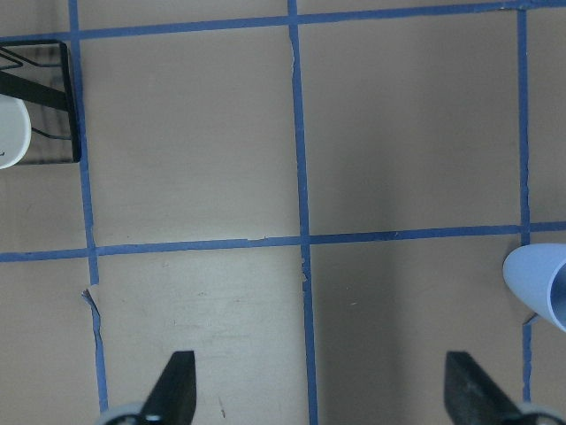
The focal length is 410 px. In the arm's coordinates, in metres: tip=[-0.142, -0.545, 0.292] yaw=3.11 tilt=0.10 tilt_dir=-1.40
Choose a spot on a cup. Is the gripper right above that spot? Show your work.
Cup: at (535, 267)
Spot straight below the gripper: (304, 261)
Error right in the image ~ 0.213 m
Error up in the image ~ 0.000 m
Image right, in the arm's axes = (cos(yaw), sin(yaw)) = (cos(3.11), sin(3.11)) = (-1.000, 0.032)
Image up, in the arm's axes = (-sin(yaw), cos(yaw)) = (-0.032, -1.000)
Move = error right * image right + error up * image up = 0.213 * (-1.000, 0.032) + 0.000 * (-0.032, -1.000) = (-0.213, 0.007) m
Goal = tip + move = (-0.142, -0.545) + (-0.213, 0.007) = (-0.355, -0.538) m
Length of the move = sqrt((-0.213)**2 + 0.007**2) = 0.213 m
Lined up (within 0.02 m)? 0.213 >= 0.02, so no
